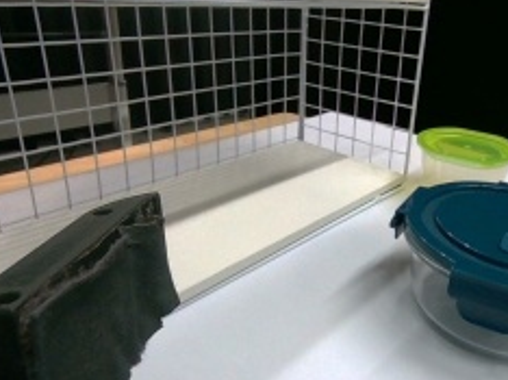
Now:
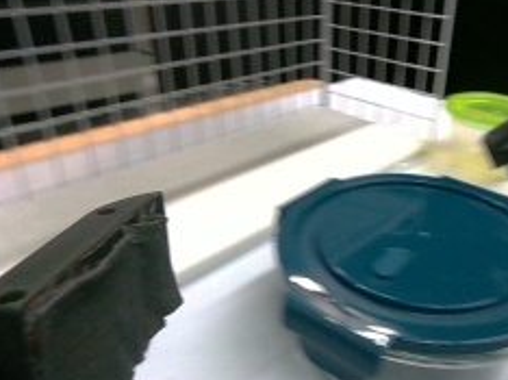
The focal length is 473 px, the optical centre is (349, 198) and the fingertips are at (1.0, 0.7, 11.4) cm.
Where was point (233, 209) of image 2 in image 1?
[211, 240]
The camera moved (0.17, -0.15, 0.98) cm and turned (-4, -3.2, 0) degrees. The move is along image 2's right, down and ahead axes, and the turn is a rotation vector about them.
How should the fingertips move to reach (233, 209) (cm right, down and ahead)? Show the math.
Same point in image 1: (211, 240)
Lens distortion: small
Without the rotation = (211, 240) rotated by (4, 3.2, 0) degrees = (240, 206)
Parallax in x = 240 - 233 = 7 px, too small to triangulate
Depth ≈ 36.0 cm
Right of the camera = (x - centre x) * depth / focal length = (233 - 349) * 36.0 / 473 = -8.8 cm
Down from the camera = (y - centre y) * depth / focal length = (209 - 198) * 36.0 / 473 = 0.8 cm
Offset = (right, down, depth) - fingertips = (-8.8, 0.8, 36.0) - (1.0, 0.7, 11.4) = (-9.8, 0.1, 24.6) cm
Would closing now pinch that exact spot? no
